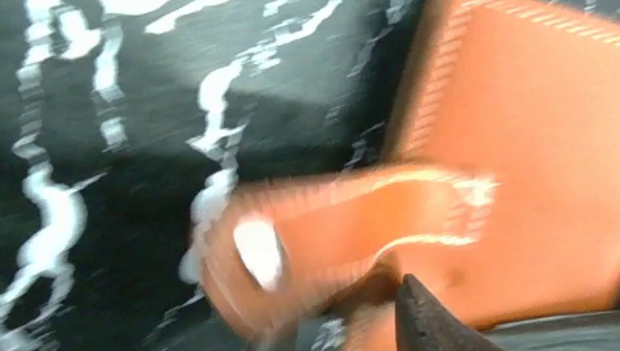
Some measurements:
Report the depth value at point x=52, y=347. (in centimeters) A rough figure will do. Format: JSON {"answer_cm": 13}
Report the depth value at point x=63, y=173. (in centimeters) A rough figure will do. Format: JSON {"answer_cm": 11}
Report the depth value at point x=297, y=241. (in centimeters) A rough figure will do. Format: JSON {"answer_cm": 11}
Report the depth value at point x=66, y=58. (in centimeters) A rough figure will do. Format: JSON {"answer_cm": 11}
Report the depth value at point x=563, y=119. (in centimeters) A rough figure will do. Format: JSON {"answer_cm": 13}
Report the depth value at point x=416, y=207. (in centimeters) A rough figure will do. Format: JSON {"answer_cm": 13}
